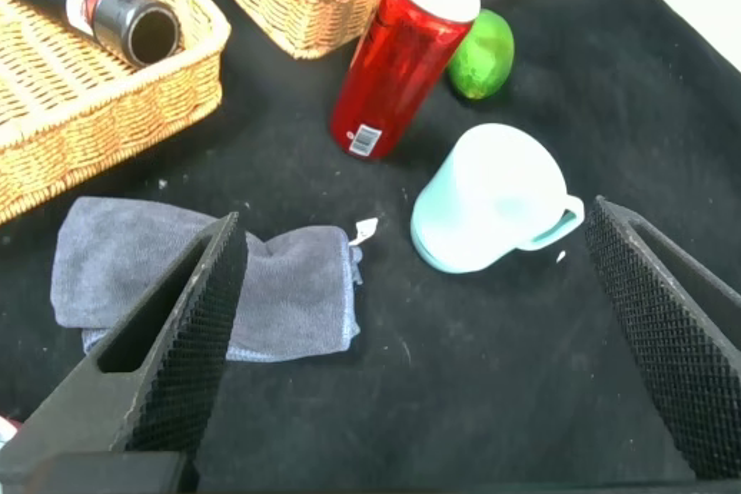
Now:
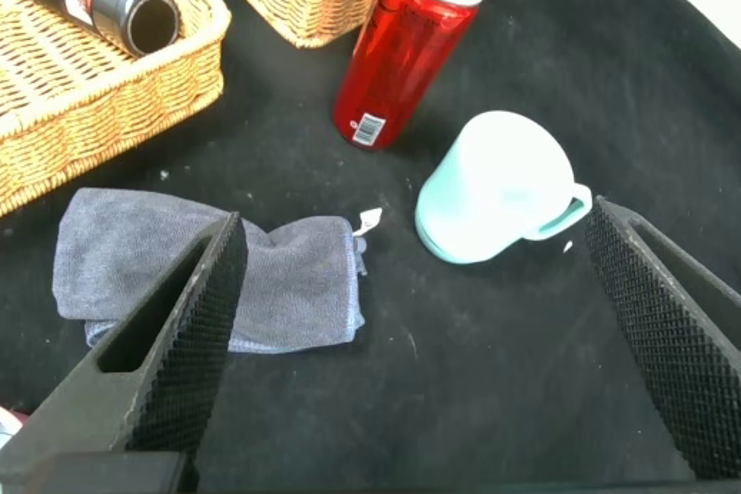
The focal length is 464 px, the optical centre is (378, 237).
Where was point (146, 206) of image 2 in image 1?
[145, 216]
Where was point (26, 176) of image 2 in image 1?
[25, 185]
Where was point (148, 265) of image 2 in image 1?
[146, 274]
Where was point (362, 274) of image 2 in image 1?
[358, 283]
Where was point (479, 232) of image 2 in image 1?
[475, 241]
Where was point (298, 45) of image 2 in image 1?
[296, 56]
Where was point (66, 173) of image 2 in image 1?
[65, 182]
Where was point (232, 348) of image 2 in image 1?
[228, 356]
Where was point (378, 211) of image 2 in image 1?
[374, 221]
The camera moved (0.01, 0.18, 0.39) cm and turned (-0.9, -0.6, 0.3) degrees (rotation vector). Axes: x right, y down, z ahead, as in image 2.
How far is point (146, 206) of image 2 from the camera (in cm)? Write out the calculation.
Match in image 1: (145, 216)
Lens distortion: small
With the camera's turn undone = (145, 216) rotated by (0.9, 0.6, -0.3) degrees = (151, 210)
Parallax in x = 151 - 146 = 5 px, too small to triangulate
Estimated depth ≈ 25.2 cm
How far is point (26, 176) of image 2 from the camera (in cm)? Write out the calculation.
Match in image 1: (25, 185)
Lens distortion: small
With the camera's turn undone = (25, 185) rotated by (0.9, 0.6, -0.3) degrees = (32, 180)
Parallax in x = 32 - 26 = 6 px, too small to triangulate
Estimated depth ≈ 25.4 cm
